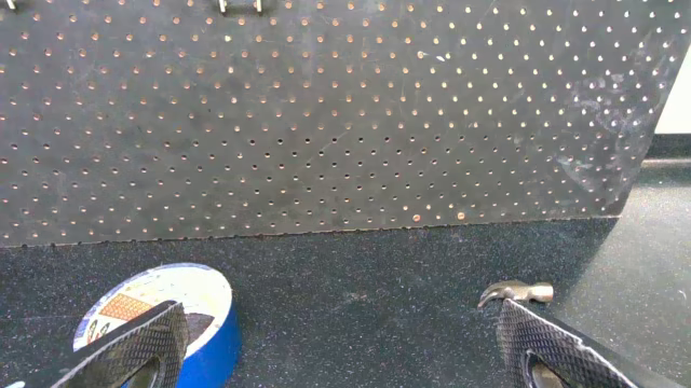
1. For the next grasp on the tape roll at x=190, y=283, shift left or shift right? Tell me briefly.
The answer is left.
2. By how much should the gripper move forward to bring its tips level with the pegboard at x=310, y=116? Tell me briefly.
Approx. 25.1 cm.
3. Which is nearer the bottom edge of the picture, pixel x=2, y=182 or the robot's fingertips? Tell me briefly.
The robot's fingertips are closer to the bottom edge than pixel x=2, y=182.
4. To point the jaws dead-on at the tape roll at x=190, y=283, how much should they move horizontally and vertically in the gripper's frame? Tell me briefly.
It's 11.9 cm left and 11.2 cm down.
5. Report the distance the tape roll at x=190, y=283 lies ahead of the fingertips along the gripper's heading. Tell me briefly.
Roughly 13.0 cm ahead of the tips.
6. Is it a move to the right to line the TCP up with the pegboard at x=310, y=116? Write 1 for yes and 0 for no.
0
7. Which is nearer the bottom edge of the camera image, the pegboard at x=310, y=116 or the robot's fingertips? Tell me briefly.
The robot's fingertips are nearer the bottom of the camera image than the pegboard at x=310, y=116.
